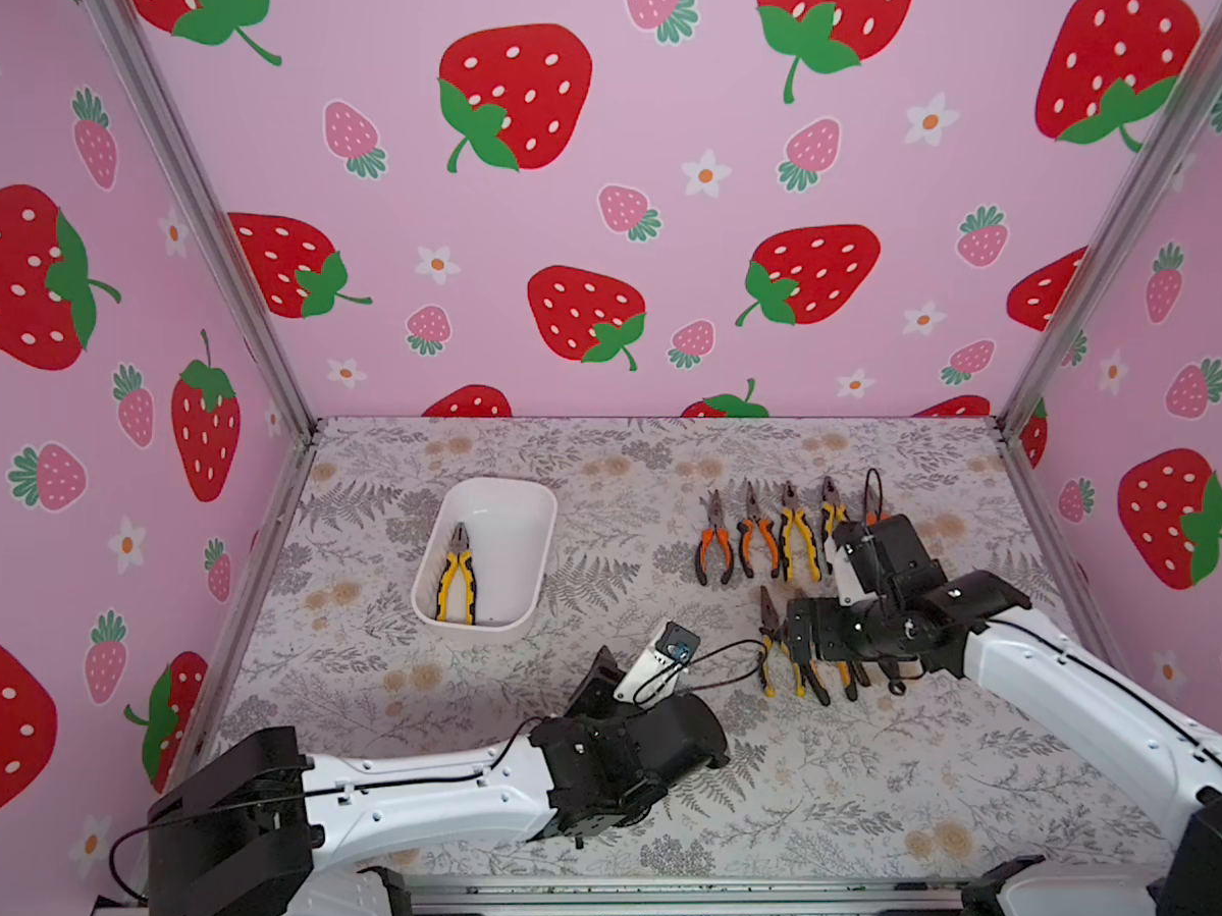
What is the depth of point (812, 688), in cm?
93.0
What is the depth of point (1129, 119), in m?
0.90
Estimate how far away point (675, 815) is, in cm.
84.2
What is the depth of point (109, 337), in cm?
78.4
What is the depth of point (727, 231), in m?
1.01
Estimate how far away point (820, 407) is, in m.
1.27
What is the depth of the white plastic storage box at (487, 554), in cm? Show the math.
Edges: (476, 633), (498, 475)
Real size ≈ 22.5 cm
Size in pixels = √((498 − 476)² + (633 − 475)²) = 160 px
Focal length ≈ 740 px
Distance = focal length × real size ÷ size in pixels = 740 × 22.5 ÷ 160 = 104.1 cm
